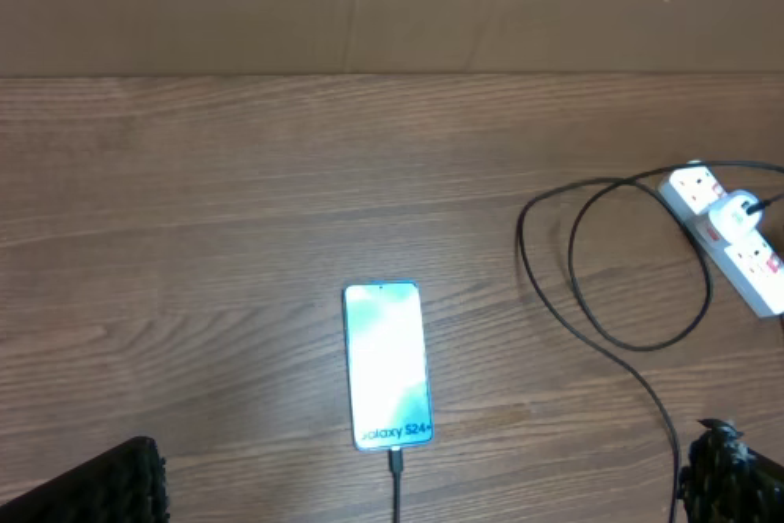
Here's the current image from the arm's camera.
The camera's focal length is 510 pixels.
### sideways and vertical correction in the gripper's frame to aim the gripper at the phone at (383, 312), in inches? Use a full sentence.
The in-plane displacement from the gripper axis to the phone at (383, 312) amounts to 1.1in left and 6.9in down.

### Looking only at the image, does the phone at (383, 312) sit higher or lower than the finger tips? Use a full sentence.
The phone at (383, 312) is higher in the image.

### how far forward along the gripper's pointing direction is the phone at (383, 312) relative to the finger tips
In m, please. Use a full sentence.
Depth-wise, along the approach, the phone at (383, 312) lies in front of the fingers by 0.372m.

